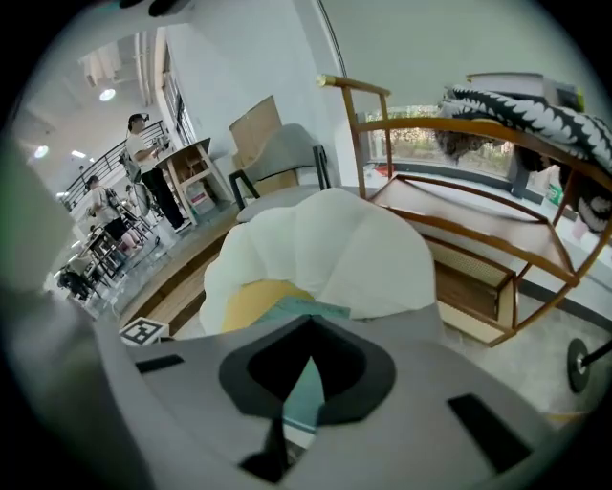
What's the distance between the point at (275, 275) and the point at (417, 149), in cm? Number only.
113

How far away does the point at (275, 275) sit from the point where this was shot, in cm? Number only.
61

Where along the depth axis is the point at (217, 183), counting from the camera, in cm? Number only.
178

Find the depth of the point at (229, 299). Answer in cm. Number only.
56

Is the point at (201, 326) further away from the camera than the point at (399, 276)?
yes

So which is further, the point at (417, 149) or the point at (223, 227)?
point at (223, 227)

